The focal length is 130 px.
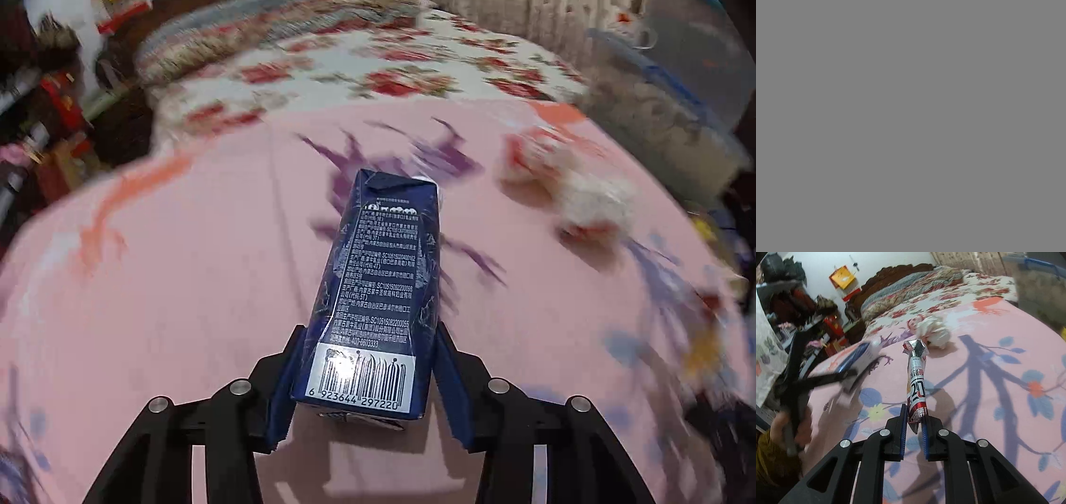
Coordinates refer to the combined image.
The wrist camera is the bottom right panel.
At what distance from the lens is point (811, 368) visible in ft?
3.897

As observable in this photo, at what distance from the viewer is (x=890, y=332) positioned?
17.67 inches

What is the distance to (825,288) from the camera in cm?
155.0

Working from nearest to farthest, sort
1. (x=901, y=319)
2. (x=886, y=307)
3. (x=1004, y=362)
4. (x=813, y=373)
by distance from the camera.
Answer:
1. (x=1004, y=362)
2. (x=813, y=373)
3. (x=901, y=319)
4. (x=886, y=307)

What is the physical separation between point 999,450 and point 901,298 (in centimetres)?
152.4

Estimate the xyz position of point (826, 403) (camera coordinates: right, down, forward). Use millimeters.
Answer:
(-226, 67, 284)

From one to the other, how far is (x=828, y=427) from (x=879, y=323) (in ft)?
3.123

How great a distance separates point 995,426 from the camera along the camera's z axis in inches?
4.31

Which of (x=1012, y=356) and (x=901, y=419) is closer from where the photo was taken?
(x=901, y=419)

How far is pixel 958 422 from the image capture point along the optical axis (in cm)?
13.3

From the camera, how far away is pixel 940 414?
15.0 cm

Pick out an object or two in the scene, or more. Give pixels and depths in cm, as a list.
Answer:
- dark wooden headboard (892, 273): 169.9 cm

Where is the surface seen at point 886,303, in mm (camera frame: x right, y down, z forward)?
(-276, -839, 1259)

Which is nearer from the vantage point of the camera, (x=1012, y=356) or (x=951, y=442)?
(x=951, y=442)

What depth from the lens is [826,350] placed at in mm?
1479

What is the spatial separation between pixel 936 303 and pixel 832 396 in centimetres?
81.5

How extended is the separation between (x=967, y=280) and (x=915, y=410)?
158.1 cm

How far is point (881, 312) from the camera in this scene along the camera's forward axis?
1.266 metres
